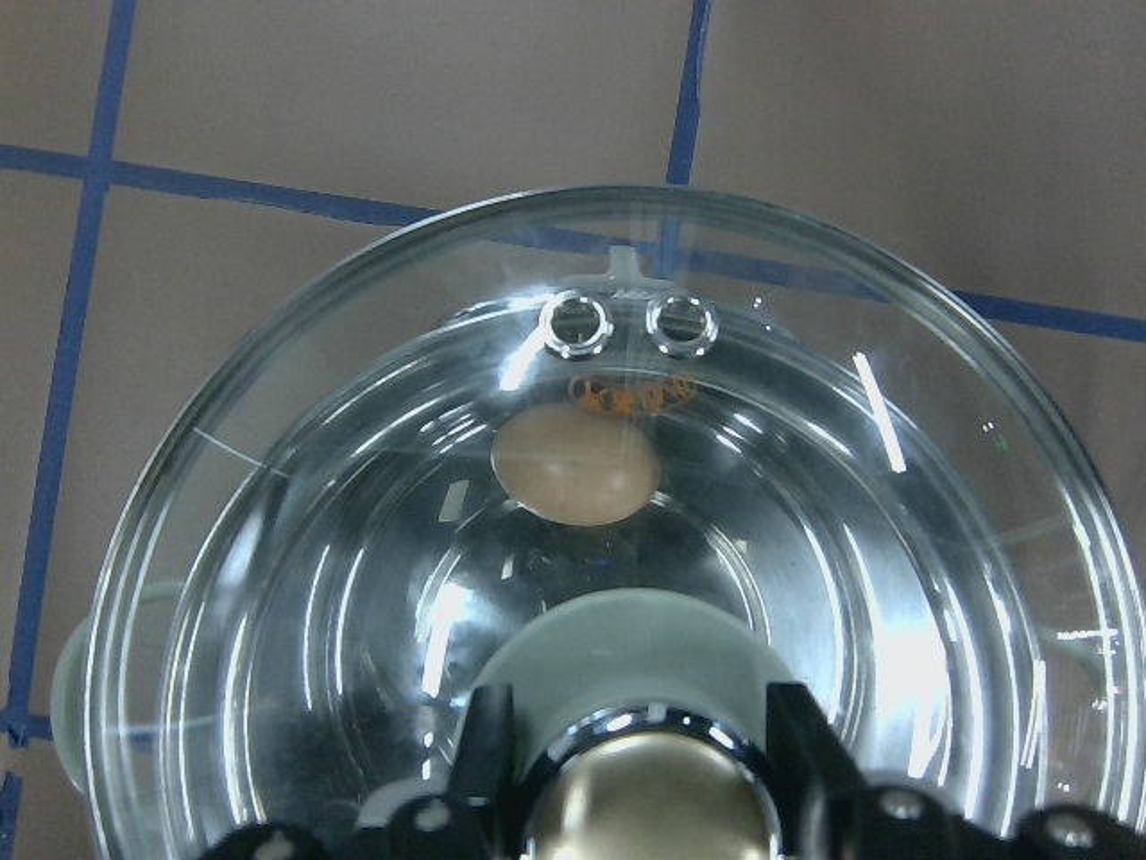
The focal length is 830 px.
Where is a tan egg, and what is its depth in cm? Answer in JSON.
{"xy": [579, 466], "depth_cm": 27.7}
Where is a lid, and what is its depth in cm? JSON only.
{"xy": [826, 407], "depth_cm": 24.0}
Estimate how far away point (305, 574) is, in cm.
23.1
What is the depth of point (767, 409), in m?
0.252
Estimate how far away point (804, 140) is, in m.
0.350
